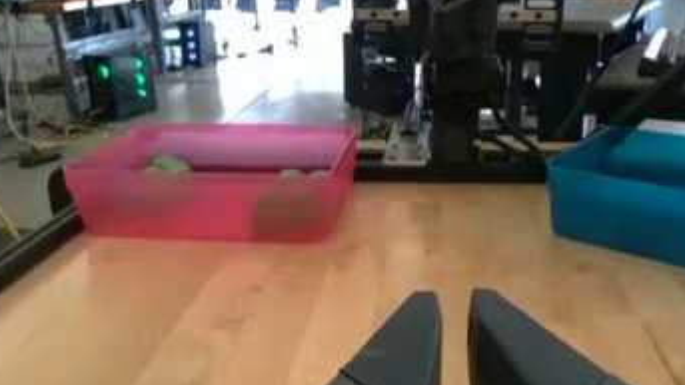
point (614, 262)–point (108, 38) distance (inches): 185.3
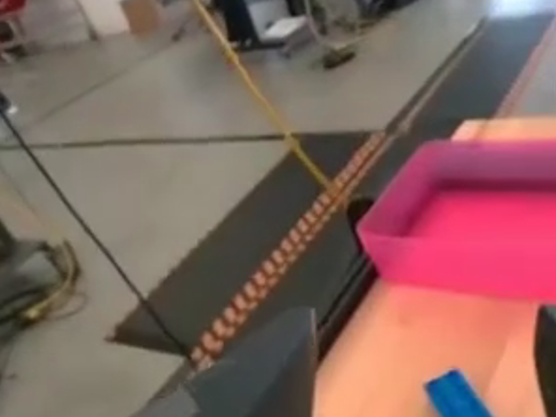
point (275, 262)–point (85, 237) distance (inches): 49.1
